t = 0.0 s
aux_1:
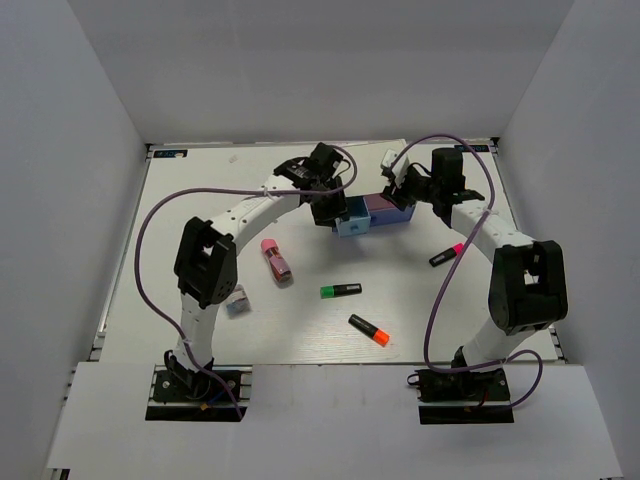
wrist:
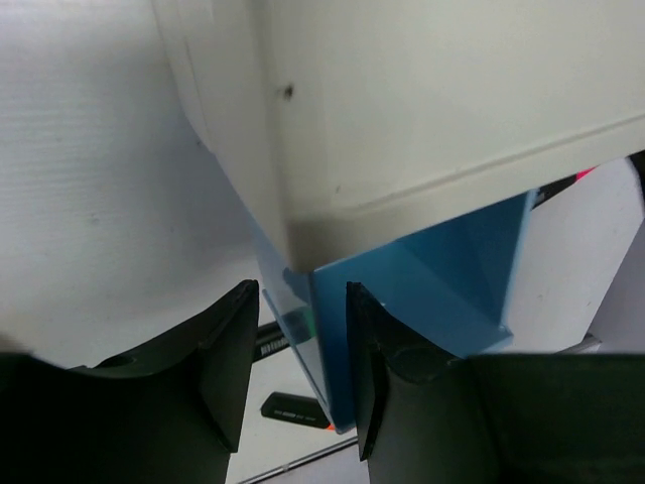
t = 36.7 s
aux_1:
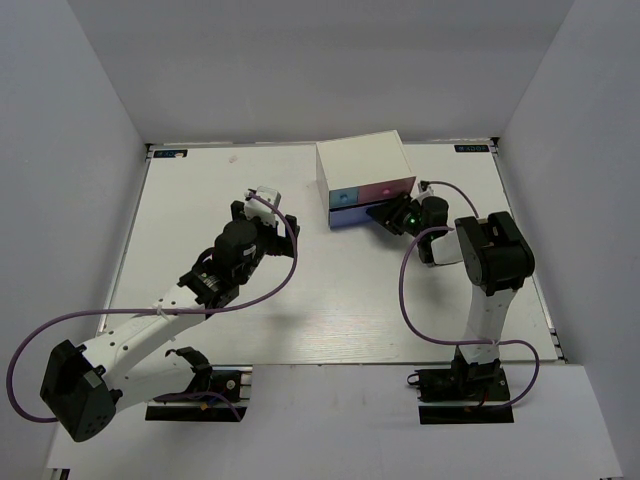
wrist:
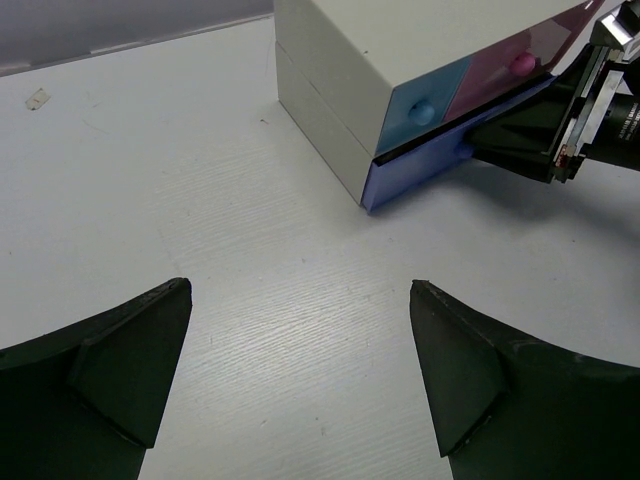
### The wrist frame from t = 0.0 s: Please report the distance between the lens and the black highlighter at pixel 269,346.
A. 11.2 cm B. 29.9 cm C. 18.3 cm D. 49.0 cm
B.

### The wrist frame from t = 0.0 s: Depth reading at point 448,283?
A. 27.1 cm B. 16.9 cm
B.

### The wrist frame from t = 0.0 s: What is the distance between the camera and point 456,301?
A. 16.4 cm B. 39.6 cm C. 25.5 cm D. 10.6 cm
A.

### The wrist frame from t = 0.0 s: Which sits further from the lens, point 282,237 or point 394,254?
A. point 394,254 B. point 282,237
A.

